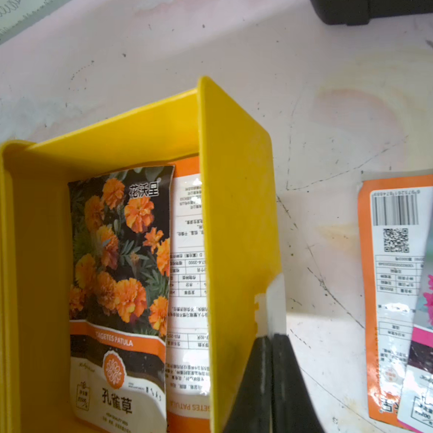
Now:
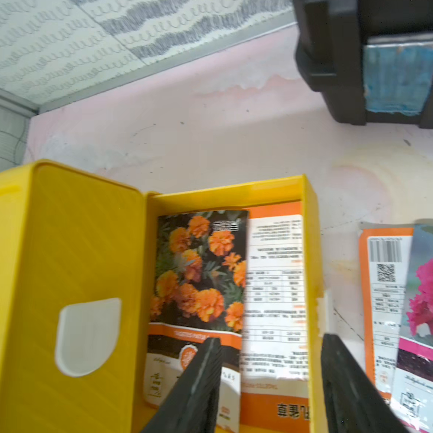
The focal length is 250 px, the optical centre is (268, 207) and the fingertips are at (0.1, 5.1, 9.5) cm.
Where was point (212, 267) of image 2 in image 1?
[131, 249]
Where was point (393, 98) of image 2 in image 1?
out of view
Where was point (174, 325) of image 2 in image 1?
[95, 324]
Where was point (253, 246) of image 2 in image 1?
[181, 216]
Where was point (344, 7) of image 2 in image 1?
out of view
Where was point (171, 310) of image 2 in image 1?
[92, 305]
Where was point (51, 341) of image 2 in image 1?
out of view
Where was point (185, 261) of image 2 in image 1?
[100, 242]
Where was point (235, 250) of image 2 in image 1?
[156, 225]
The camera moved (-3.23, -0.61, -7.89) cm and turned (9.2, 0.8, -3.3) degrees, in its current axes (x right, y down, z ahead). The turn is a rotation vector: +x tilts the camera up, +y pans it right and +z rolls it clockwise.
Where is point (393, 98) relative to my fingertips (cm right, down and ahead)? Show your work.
Same point in image 1: out of view, so can't triangulate
Depth ~ 20.3 cm
Right of the camera ~ 10.1 cm
Down from the camera ~ -8.2 cm
From the fingertips = (right, down, depth) - fingertips = (10.1, -8.2, 20.3) - (0.1, 5.1, 9.5) = (10.0, -13.3, 10.8) cm
Is that point where the fingertips would close? no
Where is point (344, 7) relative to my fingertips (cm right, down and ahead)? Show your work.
Same point in image 1: out of view, so can't triangulate
Depth ~ 14.9 cm
Right of the camera ~ 4.5 cm
Down from the camera ~ -11.1 cm
From the fingertips = (right, down, depth) - fingertips = (4.5, -11.1, 14.9) - (0.1, 5.1, 9.5) = (4.4, -16.2, 5.4) cm
Is that point where the fingertips would close? no
